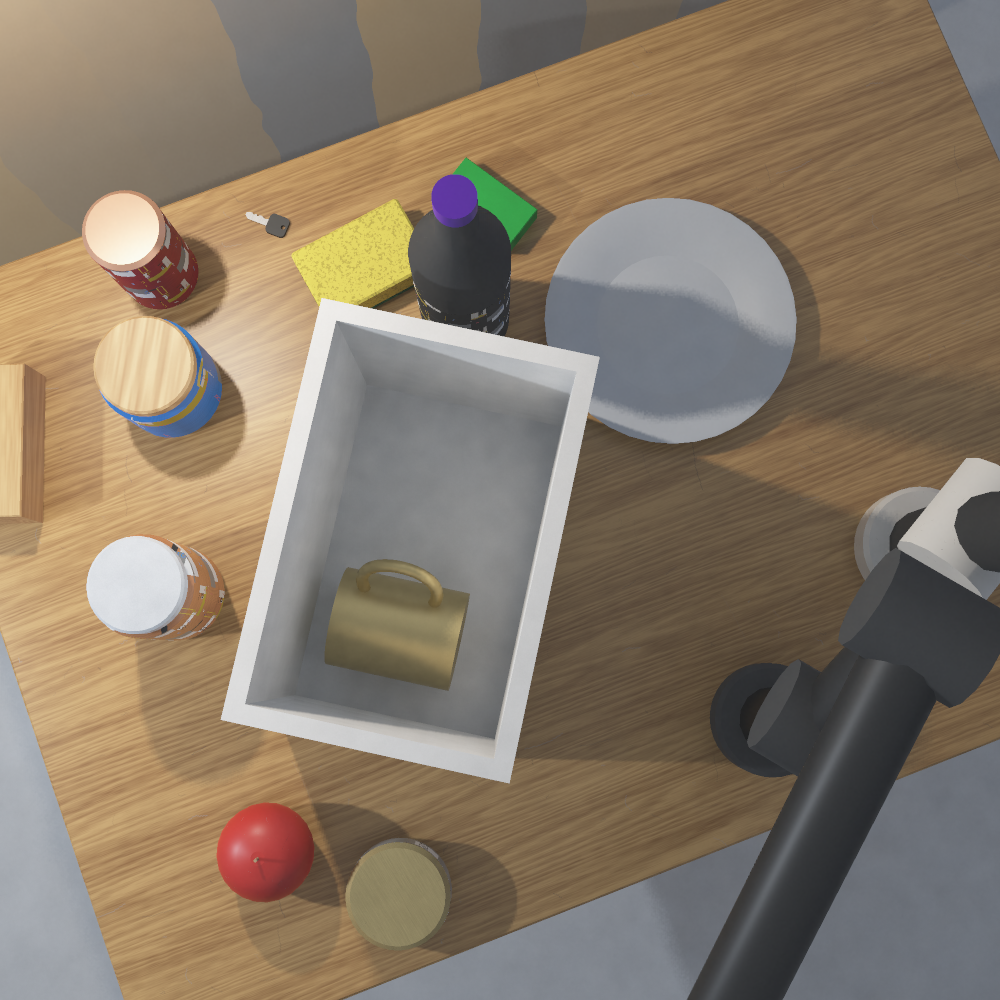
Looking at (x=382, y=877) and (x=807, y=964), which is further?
(x=807, y=964)

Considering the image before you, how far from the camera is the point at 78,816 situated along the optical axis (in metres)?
1.084

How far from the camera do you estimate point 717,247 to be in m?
1.134

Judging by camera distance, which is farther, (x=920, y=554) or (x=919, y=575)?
(x=920, y=554)

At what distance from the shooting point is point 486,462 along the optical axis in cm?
111.8

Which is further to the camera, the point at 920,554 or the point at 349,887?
the point at 349,887

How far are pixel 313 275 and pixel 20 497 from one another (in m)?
0.304

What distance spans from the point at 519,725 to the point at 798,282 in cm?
50.0

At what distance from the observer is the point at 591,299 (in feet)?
3.712

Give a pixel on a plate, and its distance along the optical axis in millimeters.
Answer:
(674,318), 1133 millimeters

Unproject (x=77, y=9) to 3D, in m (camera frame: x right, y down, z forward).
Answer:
(-0.324, -0.376, 0.993)

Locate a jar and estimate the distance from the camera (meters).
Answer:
(154, 588), 0.972 meters

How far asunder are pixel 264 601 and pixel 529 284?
1.338 feet

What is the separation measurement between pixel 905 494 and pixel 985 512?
188mm

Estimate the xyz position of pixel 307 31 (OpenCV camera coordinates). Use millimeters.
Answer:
(-171, -416, 1151)

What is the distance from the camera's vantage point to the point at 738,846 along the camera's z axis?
1.695 meters

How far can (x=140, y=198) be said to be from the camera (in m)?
1.023

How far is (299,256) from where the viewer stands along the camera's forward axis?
3.629 ft

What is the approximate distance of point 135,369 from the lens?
1.031 meters
